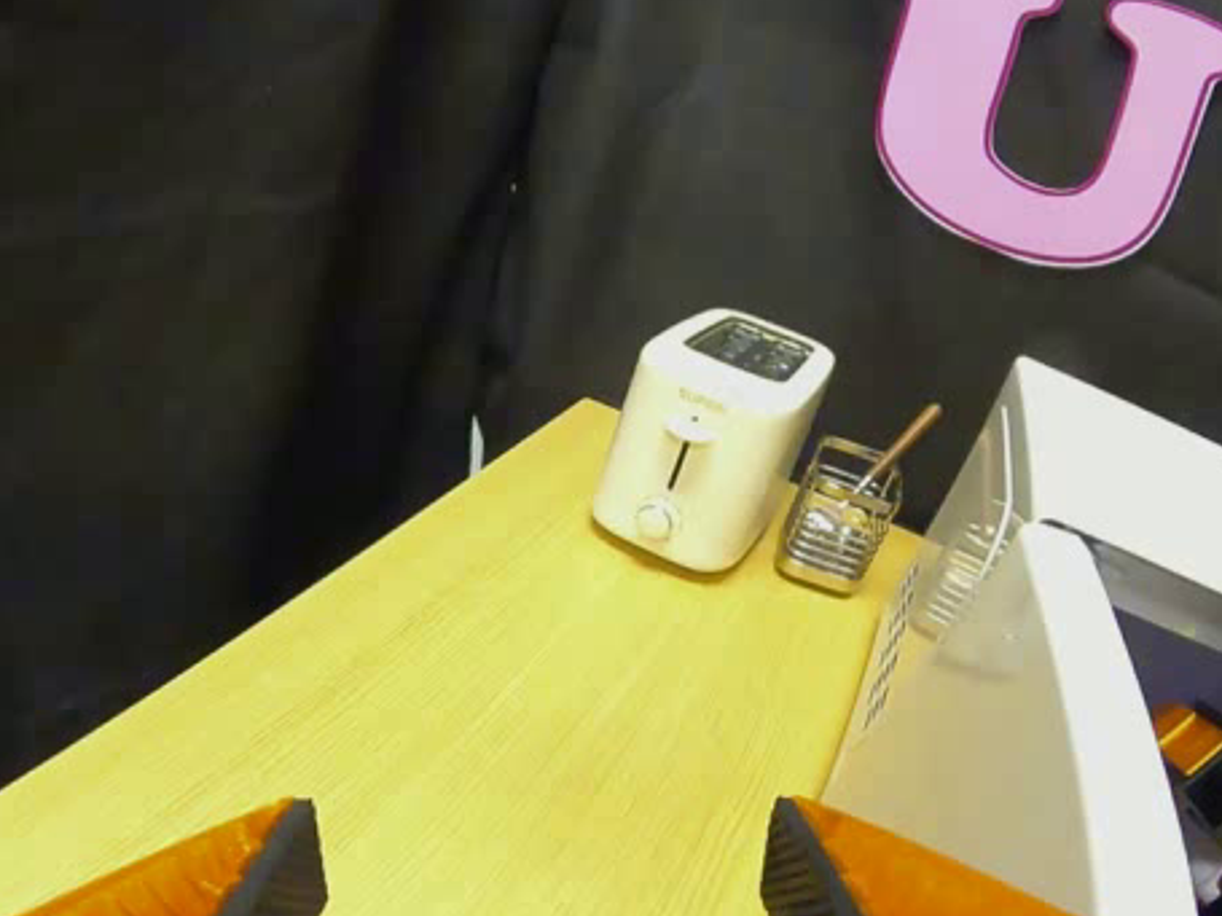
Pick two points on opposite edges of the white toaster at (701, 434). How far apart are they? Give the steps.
Real size: about 11.7 cm
Endpoints: (623, 403), (788, 470)
Size in pixels = sqrt((788 - 623)^2 + (470 - 403)^2) = 178 px
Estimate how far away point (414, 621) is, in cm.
47.1
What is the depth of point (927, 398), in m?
0.736
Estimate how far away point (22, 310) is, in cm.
41.8
